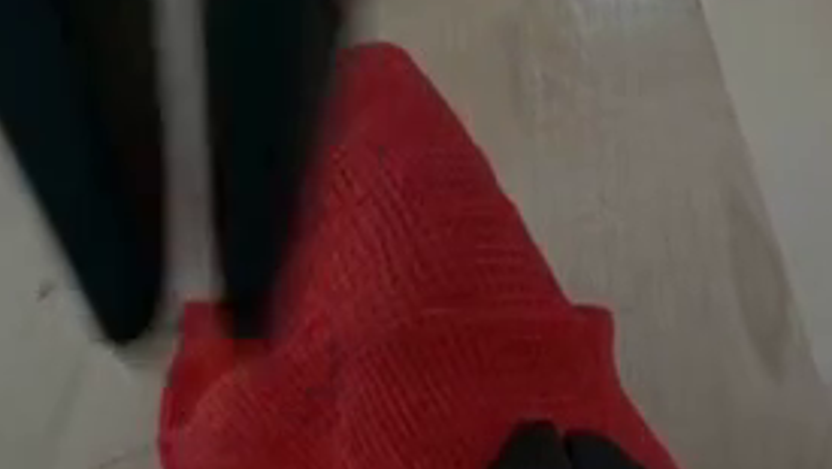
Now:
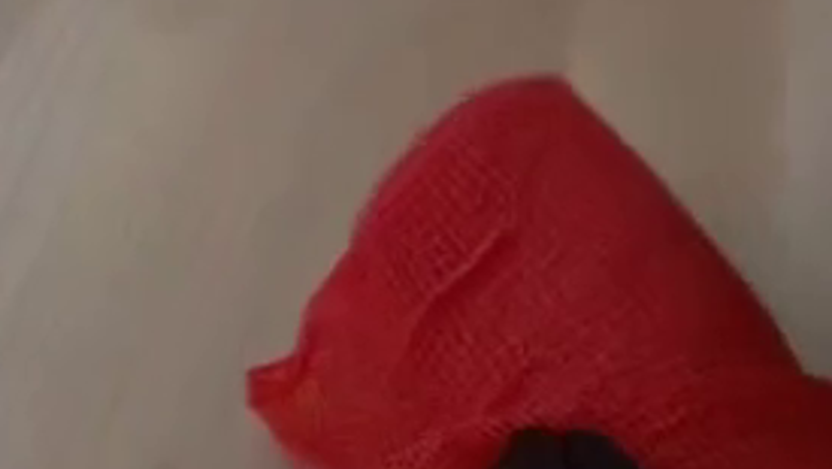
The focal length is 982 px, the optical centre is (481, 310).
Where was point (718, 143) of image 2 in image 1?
hidden
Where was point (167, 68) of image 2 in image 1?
out of view
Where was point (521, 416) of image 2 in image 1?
moved
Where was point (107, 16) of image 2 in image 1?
out of view
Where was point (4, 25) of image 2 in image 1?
out of view
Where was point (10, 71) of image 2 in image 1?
out of view
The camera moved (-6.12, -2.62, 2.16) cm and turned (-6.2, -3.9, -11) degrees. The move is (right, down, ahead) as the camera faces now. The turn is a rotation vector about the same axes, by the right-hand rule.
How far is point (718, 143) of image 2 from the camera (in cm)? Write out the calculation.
In image 1: hidden, so can't triangulate
Depth by eye ≈ 18.5 cm
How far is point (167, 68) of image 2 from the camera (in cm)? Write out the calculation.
In image 1: out of view, so can't triangulate
Depth by eye ≈ 21.4 cm
